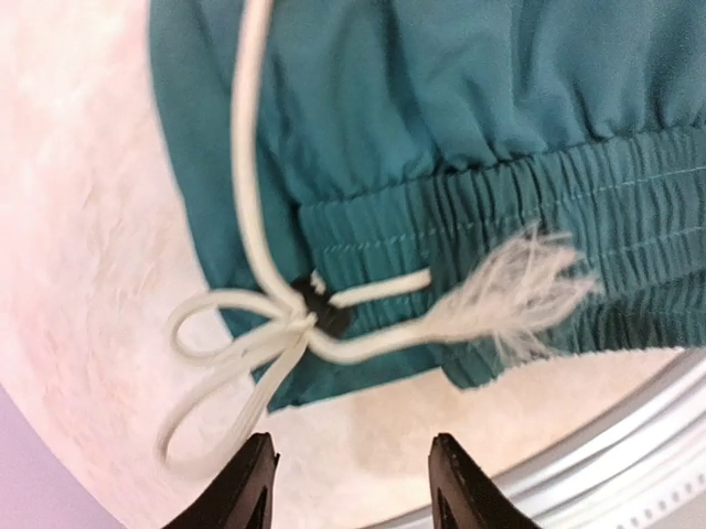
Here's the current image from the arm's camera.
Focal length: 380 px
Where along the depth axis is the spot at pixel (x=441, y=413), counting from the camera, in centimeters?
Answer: Around 16.5 cm.
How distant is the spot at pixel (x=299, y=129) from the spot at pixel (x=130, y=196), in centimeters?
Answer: My estimate is 10.2 cm.
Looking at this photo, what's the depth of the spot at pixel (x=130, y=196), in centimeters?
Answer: That's 16.8 cm.
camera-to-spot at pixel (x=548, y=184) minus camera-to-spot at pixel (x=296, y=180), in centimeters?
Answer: -2.0 cm, approximately.
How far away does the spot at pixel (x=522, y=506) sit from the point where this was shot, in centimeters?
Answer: Around 17.2 cm.
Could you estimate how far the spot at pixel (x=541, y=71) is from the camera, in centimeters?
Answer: It's 11.0 cm away.
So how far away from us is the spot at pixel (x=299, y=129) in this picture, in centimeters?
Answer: Its depth is about 13.2 cm.
